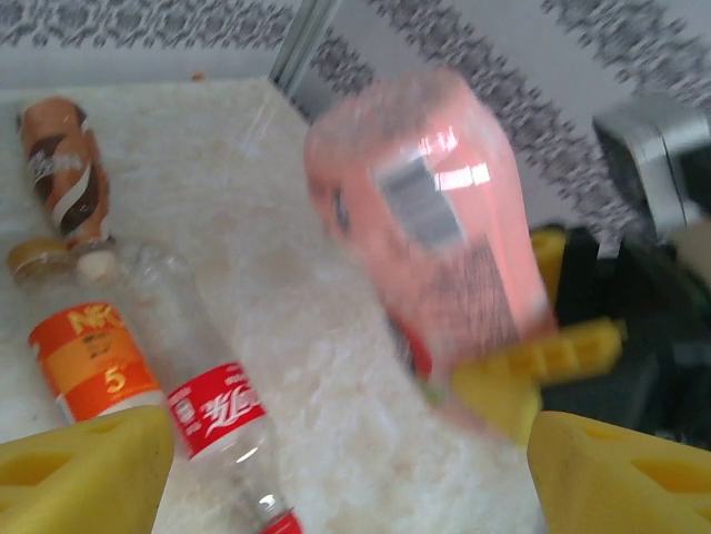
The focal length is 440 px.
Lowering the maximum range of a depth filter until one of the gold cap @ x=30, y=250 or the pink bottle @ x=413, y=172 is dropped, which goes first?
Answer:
The gold cap.
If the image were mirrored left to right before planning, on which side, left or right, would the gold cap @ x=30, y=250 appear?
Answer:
Right.
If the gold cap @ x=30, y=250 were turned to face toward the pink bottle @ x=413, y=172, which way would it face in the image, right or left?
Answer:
Right.
